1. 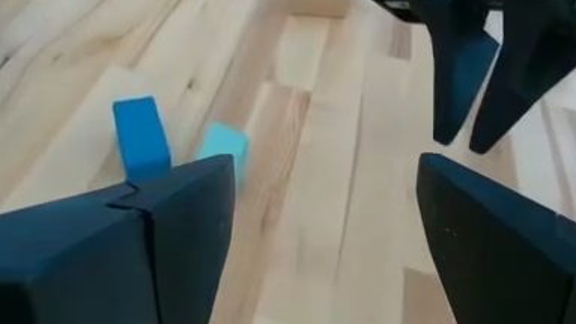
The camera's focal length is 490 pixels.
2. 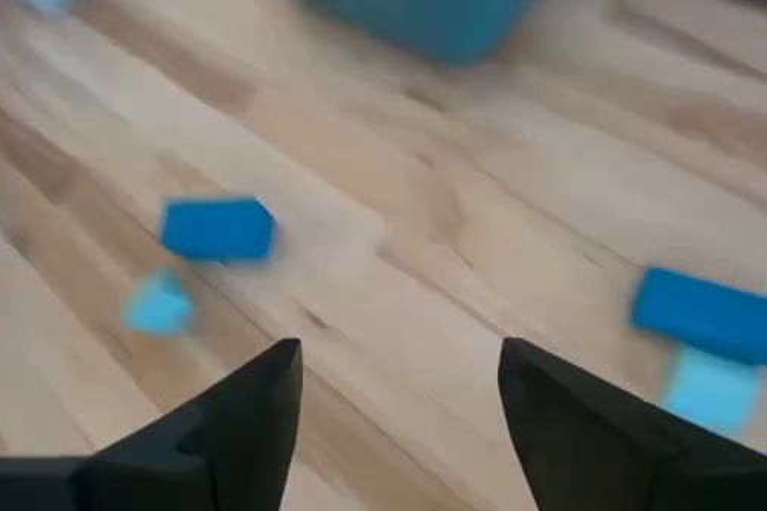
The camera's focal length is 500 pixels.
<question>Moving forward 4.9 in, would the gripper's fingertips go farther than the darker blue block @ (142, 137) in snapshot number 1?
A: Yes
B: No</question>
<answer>B: No</answer>
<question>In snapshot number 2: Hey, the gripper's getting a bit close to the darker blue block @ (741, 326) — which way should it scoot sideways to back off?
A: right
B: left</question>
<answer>B: left</answer>
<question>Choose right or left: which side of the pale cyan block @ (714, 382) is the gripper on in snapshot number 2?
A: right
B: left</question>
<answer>B: left</answer>
